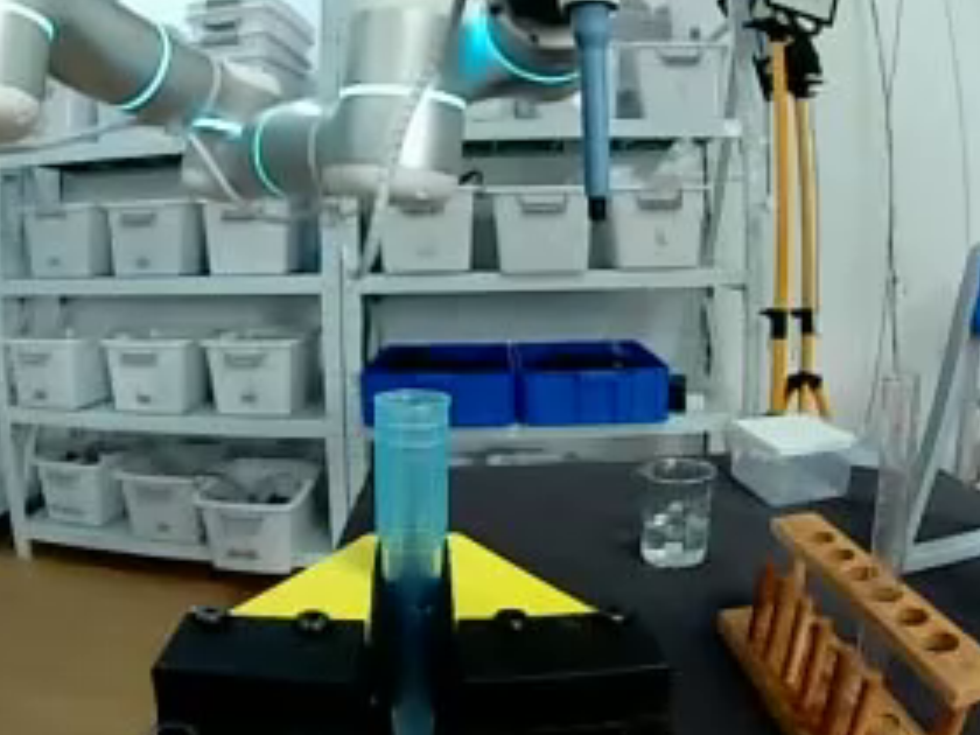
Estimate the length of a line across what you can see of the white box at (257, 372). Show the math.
Physical size ≈ 29.6 cm
Endpoints: (211, 372), (309, 372)
Size in the image = 309 - 211 = 98 px
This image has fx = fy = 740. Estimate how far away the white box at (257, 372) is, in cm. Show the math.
Depth = focal length · physical size / size in the image = 740 · 29.6 / 98 = 223.5 cm
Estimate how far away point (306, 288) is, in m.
2.093
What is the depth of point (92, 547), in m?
2.286
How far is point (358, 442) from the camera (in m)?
2.089
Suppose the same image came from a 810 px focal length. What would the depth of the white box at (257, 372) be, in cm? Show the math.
Depth = focal length · physical size / size in the image = 810 · 29.6 / 98 = 244.7 cm
